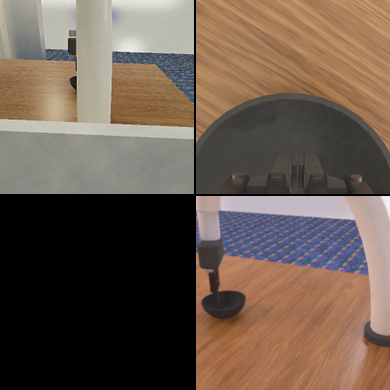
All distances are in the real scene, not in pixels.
**Measure point (360,98) to point (315,1), straight line.**
2.5 inches.

**Measure the bowl at (293,130) to point (345,90), straight line.**
1.6 inches.

**Measure point (300,12) to point (266,132), straight line.**
2.9 inches.

**Measure point (225,35) to point (311,74), straight line.**
2.2 inches.

**What distance separates the bowl at (293,130) from the camera?**
7.5 inches.

**distance from camera to point (360,98)?**
7.5 inches.

**Estimate the distance from the camera to point (315,1).**
7.4 inches.

